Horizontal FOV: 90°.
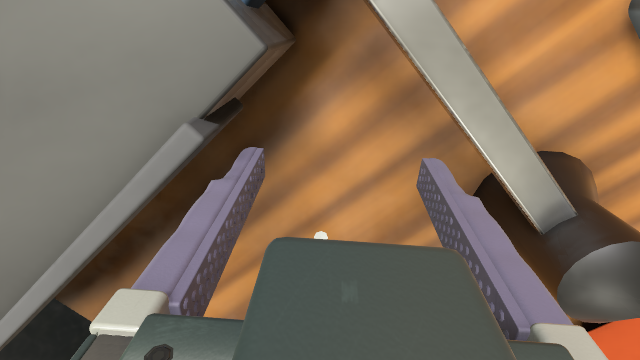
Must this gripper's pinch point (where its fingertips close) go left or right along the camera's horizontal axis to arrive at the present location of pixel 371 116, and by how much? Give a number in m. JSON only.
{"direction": "right", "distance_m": 0.023}

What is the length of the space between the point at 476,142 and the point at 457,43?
5.0cm

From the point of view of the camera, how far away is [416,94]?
20.7 centimetres

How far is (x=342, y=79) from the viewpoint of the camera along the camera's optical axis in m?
0.205

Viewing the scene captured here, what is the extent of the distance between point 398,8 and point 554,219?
0.144 meters

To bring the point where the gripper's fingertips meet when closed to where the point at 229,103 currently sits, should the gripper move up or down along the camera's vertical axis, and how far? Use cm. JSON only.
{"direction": "up", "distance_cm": 3.2}

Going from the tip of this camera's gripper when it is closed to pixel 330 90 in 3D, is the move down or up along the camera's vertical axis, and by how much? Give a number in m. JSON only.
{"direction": "up", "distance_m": 0.052}

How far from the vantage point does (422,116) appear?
0.213m

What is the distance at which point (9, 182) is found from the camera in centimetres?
14.5

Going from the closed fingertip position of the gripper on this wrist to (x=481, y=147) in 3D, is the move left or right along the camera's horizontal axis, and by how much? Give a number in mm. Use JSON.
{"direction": "right", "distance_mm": 72}

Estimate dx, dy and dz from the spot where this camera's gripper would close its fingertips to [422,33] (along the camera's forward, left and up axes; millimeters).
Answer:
(-25, -35, 59)

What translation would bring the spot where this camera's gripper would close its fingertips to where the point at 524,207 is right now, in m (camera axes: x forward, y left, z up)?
(0.010, -0.103, -0.022)

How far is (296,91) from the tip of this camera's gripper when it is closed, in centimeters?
7.1

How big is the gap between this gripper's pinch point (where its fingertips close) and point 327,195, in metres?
0.076

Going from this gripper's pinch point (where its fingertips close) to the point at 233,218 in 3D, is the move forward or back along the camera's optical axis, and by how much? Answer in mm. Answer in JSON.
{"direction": "back", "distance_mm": 50}

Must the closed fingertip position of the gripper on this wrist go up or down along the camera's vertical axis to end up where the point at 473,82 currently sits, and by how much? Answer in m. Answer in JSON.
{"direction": "up", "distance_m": 0.039}

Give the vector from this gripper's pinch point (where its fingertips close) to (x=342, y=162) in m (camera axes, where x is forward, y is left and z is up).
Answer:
(0.062, -0.005, 0.006)

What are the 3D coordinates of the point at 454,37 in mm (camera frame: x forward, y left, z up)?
(143, -60, 64)

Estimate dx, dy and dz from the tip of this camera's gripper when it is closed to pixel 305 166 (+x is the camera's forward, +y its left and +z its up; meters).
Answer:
(0.064, 0.022, 0.003)

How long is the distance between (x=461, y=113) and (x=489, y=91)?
0.015 meters
